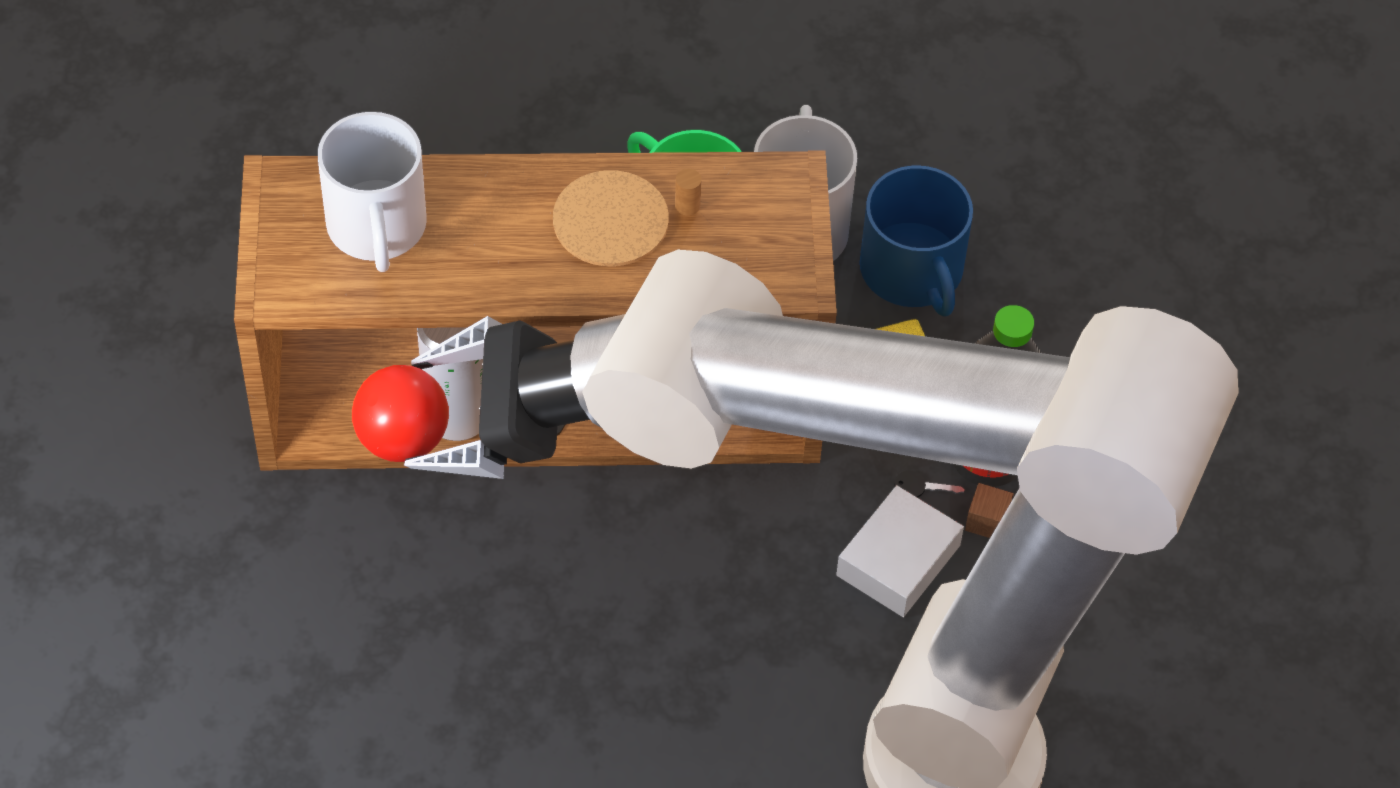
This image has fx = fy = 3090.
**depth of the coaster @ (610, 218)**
2.38 m.

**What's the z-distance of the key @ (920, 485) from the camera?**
2.50 m.

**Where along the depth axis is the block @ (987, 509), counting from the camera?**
2.46 m.

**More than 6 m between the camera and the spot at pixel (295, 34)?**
No.

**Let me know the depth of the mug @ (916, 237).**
2.64 m.

